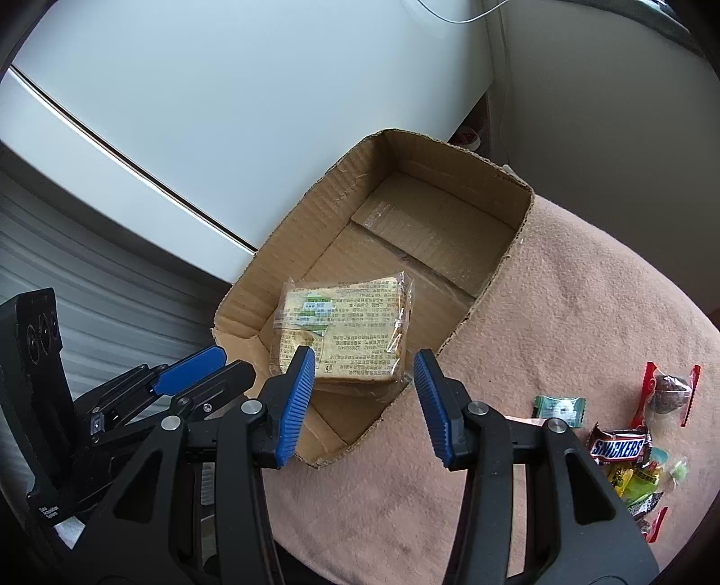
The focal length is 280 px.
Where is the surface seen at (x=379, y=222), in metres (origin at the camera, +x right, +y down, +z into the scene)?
(0.017, -0.060, 0.267)

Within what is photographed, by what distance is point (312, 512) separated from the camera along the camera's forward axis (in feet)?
0.639

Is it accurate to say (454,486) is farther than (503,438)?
Yes

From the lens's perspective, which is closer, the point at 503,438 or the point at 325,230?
the point at 503,438

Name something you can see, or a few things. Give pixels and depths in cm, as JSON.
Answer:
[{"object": "green candy", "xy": [558, 410], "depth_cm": 15.6}, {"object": "pink cloth", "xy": [563, 293], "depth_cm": 18.7}, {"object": "open cardboard box", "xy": [288, 225], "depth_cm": 24.3}]

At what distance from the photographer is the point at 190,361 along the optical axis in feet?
0.516

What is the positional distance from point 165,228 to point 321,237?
0.492ft

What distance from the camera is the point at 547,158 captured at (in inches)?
21.99

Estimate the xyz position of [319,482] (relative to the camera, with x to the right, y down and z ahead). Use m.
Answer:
(-0.039, 0.181, 0.205)

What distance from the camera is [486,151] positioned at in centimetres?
66.8

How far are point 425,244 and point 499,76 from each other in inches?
21.44

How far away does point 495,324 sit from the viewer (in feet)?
0.670

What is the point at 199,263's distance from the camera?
21.5cm

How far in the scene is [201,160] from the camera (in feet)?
0.585

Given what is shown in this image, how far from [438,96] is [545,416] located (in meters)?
0.446

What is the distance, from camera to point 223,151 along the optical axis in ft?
0.621

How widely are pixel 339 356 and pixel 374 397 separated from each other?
0.050 m
